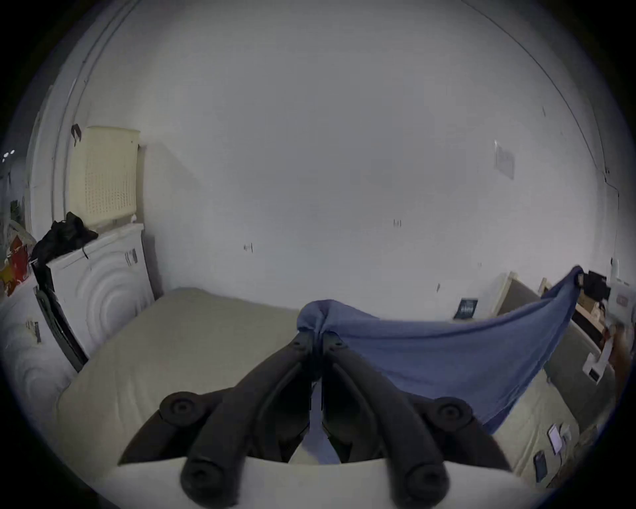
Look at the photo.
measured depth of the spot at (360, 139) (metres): 0.661
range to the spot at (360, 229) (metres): 0.782
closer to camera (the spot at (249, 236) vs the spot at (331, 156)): spot at (331, 156)
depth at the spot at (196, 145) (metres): 0.661
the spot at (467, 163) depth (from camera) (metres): 0.661
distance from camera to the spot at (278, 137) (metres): 0.664
